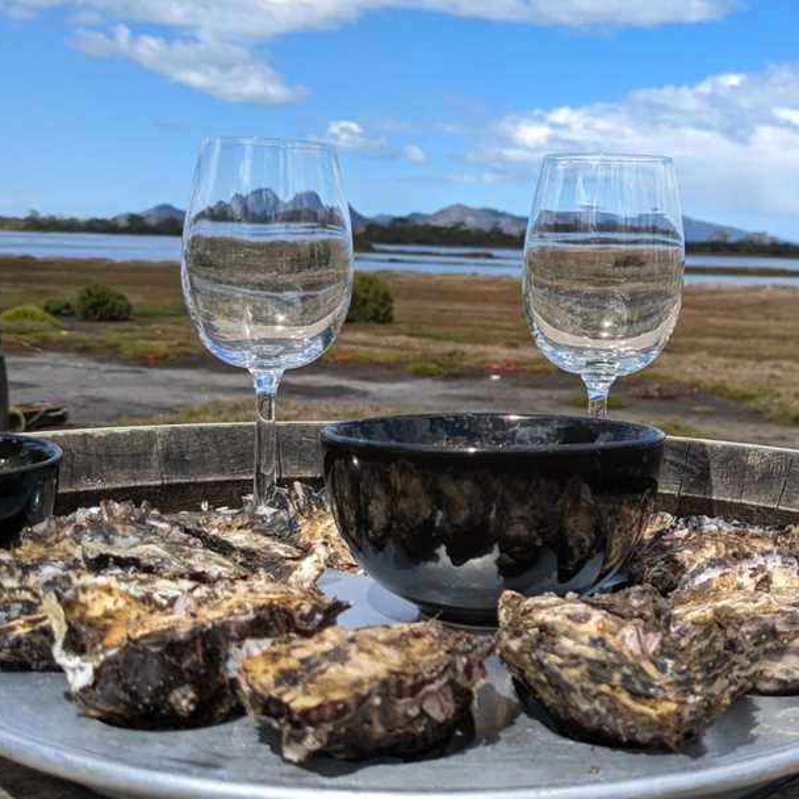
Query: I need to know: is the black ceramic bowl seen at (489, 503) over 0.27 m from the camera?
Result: Yes.
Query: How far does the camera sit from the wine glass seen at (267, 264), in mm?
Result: 843 mm.
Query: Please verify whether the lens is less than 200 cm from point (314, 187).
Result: Yes.
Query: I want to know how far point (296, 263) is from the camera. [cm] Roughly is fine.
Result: 85 cm.
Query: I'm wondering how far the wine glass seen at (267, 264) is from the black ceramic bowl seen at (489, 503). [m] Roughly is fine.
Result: 0.24 m.
